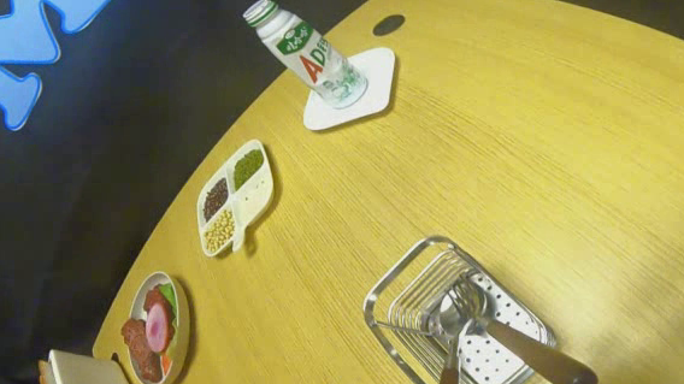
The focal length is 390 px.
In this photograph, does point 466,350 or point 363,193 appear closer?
point 466,350

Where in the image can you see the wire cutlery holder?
(489,365)

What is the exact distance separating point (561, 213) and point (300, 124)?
0.42m

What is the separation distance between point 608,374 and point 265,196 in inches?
17.69

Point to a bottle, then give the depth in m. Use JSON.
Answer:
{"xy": [305, 53], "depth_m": 0.466}

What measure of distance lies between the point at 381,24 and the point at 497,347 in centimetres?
63.1

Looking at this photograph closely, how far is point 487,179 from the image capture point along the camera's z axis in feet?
1.10

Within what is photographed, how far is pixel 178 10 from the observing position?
59.3 centimetres

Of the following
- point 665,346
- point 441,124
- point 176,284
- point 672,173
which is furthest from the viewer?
point 176,284

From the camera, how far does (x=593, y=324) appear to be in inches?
8.41

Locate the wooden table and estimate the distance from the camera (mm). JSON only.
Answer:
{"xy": [606, 160], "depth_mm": 272}

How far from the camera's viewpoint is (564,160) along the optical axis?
29.8 cm

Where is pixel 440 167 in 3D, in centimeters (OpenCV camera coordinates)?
(9.4, -2.8, 37.8)

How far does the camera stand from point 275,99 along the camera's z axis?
0.71 m

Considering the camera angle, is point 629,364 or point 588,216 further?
point 588,216

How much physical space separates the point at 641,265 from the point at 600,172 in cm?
9.8

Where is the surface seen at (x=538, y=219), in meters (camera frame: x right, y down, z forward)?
(0.154, 0.023, 0.284)

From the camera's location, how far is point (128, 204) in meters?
0.73

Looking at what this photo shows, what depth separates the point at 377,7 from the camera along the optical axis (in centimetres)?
71.7

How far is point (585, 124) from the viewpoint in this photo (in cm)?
30.3
